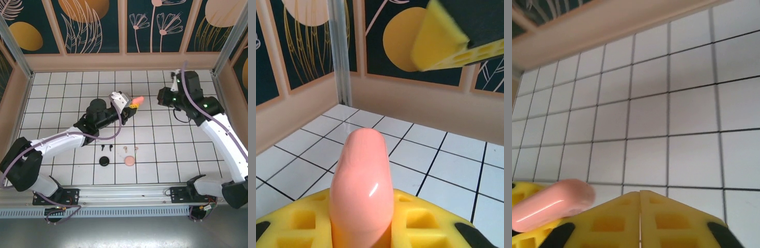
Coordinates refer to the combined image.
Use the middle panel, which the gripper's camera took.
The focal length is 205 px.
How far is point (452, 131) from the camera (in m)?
0.649
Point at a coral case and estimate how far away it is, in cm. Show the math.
Location: (361, 181)
Opposite edges: (330, 188), (392, 187)
Apparent size = sqrt((392 - 330)**2 + (188 - 187)**2) = 62 px
Actual size ~ 2.0 cm
Depth = focal length * actual size / apparent size = 205 * 2.0 / 62 = 6.6 cm
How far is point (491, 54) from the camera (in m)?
0.129
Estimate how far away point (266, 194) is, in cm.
42.4
